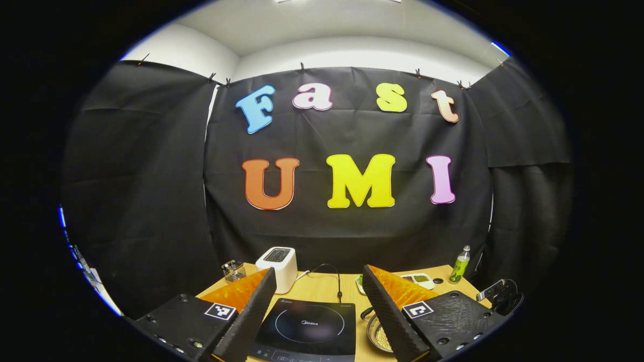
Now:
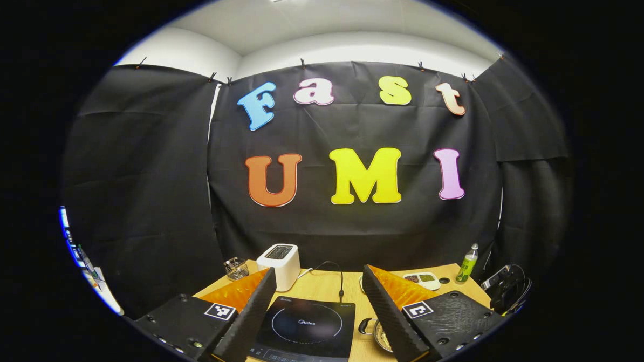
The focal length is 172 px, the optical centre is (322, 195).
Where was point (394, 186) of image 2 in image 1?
[388, 191]
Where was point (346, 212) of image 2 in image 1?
[341, 216]
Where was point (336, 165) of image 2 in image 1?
[332, 170]
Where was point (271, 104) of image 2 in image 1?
[269, 107]
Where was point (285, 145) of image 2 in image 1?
[282, 149]
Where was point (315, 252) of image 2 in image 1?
[311, 255]
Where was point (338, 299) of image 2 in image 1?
[338, 300]
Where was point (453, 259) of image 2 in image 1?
[446, 260]
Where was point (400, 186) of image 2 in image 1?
[394, 191]
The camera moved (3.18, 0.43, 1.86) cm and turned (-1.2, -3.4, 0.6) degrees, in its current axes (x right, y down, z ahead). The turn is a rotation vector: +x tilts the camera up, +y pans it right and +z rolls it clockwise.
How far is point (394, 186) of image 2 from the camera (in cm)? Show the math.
Match in image 1: (388, 191)
Lens distortion: small
With the camera's turn undone = (388, 191) rotated by (1.2, 3.4, -0.6) degrees = (400, 186)
Parallax in x = 400 - 394 = 6 px, too small to triangulate
Estimated depth ≈ 73.9 cm
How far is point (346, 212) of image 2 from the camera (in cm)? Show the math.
Match in image 1: (341, 216)
Lens distortion: small
With the camera's turn undone = (341, 216) rotated by (1.2, 3.4, -0.6) degrees = (352, 212)
Parallax in x = 352 - 346 = 6 px, too small to triangulate
Estimated depth ≈ 77.4 cm
